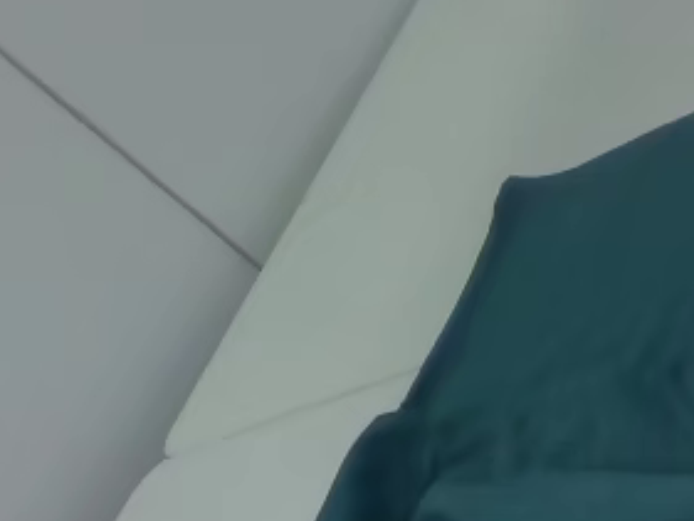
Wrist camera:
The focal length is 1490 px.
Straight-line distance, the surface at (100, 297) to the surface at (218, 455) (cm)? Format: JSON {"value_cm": 20.5}
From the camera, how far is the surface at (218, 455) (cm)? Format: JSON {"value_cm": 93.4}
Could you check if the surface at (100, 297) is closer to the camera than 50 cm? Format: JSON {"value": false}
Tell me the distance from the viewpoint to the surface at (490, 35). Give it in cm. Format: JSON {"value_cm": 106.1}
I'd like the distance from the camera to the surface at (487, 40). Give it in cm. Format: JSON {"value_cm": 105.8}
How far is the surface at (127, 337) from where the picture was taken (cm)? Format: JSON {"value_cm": 109.0}
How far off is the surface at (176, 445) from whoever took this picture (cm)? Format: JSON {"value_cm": 102.2}
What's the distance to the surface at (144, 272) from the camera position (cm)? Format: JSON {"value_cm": 110.8}
